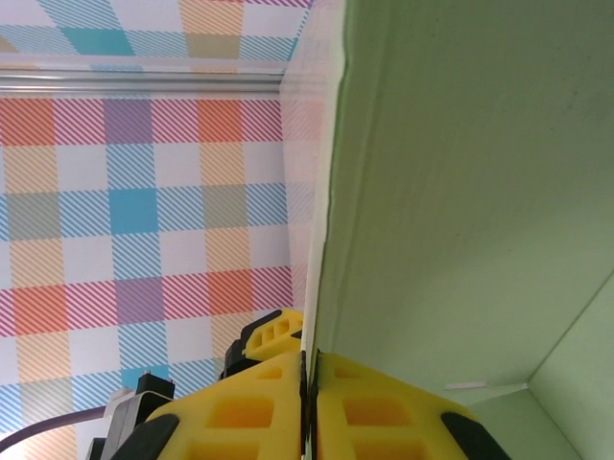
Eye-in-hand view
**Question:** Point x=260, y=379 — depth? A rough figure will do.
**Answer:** 7 centimetres

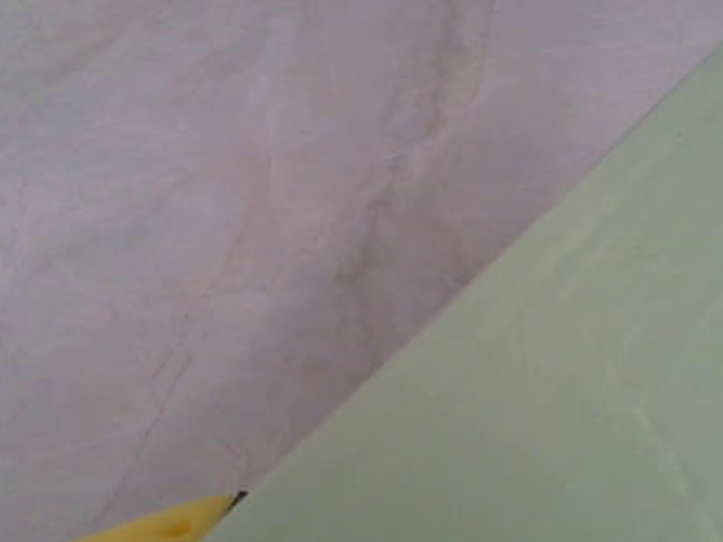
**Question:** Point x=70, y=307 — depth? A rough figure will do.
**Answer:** 19 centimetres

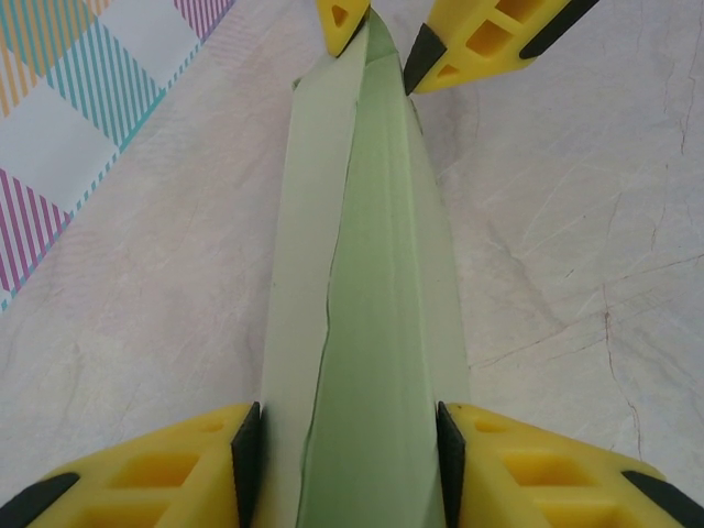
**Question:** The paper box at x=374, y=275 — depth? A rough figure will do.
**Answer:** 10 centimetres

